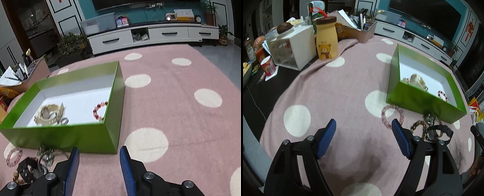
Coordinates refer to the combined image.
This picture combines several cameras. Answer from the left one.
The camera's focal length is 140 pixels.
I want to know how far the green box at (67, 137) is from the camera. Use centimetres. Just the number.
18.7
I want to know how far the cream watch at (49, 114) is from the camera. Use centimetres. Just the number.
33.3
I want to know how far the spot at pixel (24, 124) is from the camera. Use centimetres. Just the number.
30.3
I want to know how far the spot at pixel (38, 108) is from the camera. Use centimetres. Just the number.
36.7
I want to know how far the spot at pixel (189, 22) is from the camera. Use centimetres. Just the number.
155.6
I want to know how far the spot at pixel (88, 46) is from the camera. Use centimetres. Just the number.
196.9
